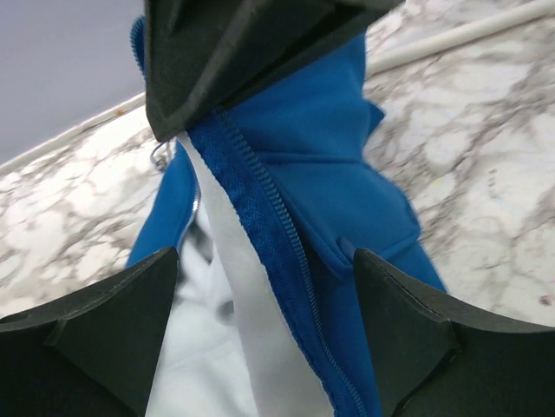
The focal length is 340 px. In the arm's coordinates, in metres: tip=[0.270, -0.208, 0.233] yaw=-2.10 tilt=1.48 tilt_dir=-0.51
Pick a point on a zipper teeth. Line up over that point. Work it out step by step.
Zipper teeth: at (255, 165)
Going straight down, the gripper lands at: (264, 255)
Error right in the picture ~ 0.005 m (measured parallel to the ground, though from here the point appears left of the landing spot)
Error up in the picture ~ 0.012 m
Picture right, in the arm's axes = (cos(yaw), sin(yaw)) = (cos(-2.10), sin(-2.10)) = (-0.505, -0.863)
Picture up, in the arm's axes = (-sin(yaw), cos(yaw)) = (0.863, -0.505)
Move = error right * picture right + error up * picture up = 0.005 * (-0.505, -0.863) + 0.012 * (0.863, -0.505) = (0.008, -0.010) m
New position = tip + move = (0.270, -0.208) + (0.008, -0.010) = (0.278, -0.218) m
Distance to move = sqrt(0.008**2 + (-0.010)**2) = 0.013 m
Lined up before moving (within 0.02 m)? 0.013 < 0.02, so yes
